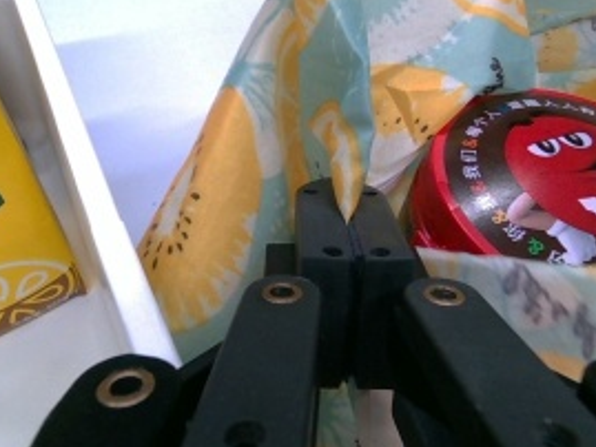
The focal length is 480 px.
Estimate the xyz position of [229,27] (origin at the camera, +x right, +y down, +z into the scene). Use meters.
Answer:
(-0.037, -0.105, 0.258)

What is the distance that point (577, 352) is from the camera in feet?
0.25

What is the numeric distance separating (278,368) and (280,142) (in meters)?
0.06

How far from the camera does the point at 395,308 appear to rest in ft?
0.25

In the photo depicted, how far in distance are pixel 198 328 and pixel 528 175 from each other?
73 millimetres

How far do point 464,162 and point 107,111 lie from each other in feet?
0.55

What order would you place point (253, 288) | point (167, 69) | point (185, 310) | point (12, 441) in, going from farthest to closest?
point (167, 69) > point (12, 441) > point (185, 310) > point (253, 288)

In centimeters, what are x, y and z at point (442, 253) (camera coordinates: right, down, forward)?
(2.6, 0.5, 8.7)

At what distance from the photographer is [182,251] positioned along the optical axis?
0.336 ft

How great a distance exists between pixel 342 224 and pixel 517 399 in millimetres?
44

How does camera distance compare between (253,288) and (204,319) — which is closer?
(253,288)

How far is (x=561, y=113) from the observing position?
10.3cm

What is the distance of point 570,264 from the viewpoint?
0.260 ft

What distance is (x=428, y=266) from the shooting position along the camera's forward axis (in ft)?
0.29

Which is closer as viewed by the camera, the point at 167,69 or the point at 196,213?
the point at 196,213

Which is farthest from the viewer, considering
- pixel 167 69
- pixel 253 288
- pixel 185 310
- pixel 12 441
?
pixel 167 69

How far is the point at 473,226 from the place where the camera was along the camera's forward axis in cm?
8.5

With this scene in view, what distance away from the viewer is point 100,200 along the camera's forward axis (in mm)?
79

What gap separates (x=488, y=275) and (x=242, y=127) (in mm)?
59

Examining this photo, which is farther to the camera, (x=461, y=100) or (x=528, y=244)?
(x=461, y=100)

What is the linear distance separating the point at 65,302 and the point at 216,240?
0.249ft

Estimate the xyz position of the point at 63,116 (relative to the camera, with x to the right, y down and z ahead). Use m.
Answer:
(-0.044, -0.020, 0.090)

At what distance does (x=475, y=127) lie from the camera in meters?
0.10
